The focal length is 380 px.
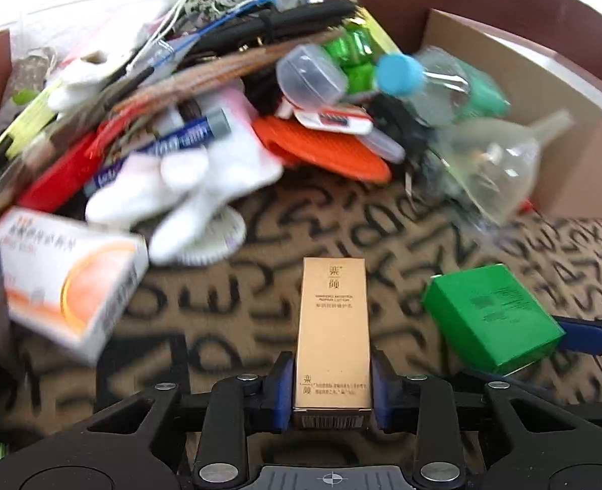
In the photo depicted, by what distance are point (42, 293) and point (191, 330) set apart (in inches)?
3.14

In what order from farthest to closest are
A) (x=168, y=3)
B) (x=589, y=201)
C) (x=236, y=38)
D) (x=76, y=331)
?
1. (x=168, y=3)
2. (x=589, y=201)
3. (x=236, y=38)
4. (x=76, y=331)

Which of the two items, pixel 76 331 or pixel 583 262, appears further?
pixel 583 262

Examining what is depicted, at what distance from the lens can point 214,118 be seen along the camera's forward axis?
205 mm

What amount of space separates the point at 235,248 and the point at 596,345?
213 mm

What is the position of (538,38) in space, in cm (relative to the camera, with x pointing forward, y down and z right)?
(45.9, -35.1, 37.8)

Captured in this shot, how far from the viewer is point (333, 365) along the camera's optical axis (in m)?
0.133

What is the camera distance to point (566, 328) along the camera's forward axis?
0.166m

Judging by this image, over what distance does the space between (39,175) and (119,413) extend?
190 millimetres

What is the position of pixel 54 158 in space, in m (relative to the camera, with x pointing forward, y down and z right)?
(0.200, -0.058, -0.159)

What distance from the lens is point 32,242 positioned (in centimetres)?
17.3

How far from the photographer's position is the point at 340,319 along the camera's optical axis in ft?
0.489

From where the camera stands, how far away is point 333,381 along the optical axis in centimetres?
12.8

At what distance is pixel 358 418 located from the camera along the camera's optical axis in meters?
0.124

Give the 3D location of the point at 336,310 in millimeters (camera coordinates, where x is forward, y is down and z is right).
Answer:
(152, 27, 15)

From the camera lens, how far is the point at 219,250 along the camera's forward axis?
0.213m

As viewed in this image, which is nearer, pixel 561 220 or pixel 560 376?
pixel 560 376

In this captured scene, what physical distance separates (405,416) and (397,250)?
6.05 inches

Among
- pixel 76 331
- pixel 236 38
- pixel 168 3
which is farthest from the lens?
pixel 168 3

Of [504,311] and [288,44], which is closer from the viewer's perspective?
[504,311]

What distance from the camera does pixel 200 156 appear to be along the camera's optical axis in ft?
0.655

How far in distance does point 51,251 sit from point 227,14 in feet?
0.676

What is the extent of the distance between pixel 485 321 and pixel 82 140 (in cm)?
25.9
